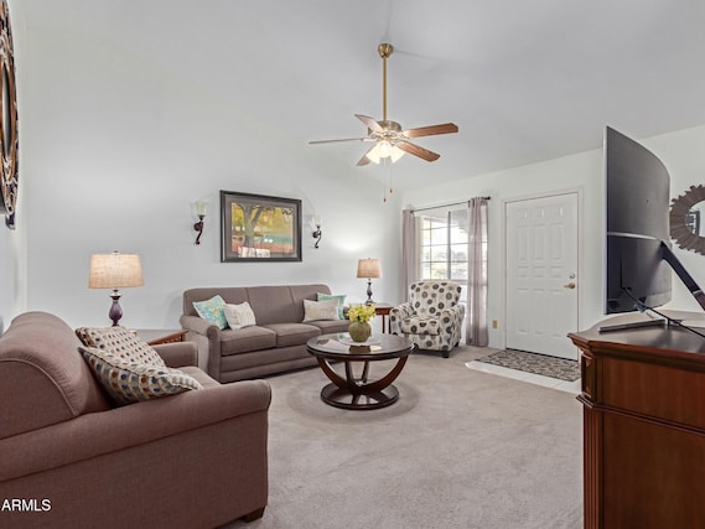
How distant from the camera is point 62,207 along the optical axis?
3.83 metres

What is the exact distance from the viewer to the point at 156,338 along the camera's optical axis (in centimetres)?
345

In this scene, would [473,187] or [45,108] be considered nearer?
[45,108]

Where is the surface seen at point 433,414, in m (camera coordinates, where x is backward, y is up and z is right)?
(-2.97, -1.12, 0.60)

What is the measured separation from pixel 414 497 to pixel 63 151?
4205 mm

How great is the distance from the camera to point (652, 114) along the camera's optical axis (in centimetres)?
348

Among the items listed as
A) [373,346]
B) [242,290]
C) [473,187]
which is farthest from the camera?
[473,187]

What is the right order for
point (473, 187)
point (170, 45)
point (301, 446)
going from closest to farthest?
point (301, 446) → point (170, 45) → point (473, 187)

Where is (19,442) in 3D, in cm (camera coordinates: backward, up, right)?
(-122, -54, -100)

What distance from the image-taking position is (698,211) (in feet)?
11.5

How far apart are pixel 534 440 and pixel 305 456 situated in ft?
4.75

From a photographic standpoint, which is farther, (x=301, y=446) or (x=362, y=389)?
(x=362, y=389)

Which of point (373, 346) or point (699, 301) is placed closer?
point (699, 301)

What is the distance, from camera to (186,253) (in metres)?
4.50

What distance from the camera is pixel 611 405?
121cm

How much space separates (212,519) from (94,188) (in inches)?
141

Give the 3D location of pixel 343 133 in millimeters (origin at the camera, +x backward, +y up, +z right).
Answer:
(-4889, 1614, -104)

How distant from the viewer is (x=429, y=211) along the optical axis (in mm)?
6101

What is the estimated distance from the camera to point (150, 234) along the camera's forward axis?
4277 mm

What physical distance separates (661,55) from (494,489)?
3.12 meters

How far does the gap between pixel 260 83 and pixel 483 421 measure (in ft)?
12.7

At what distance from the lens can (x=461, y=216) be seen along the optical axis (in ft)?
19.0

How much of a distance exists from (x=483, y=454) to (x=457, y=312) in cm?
282
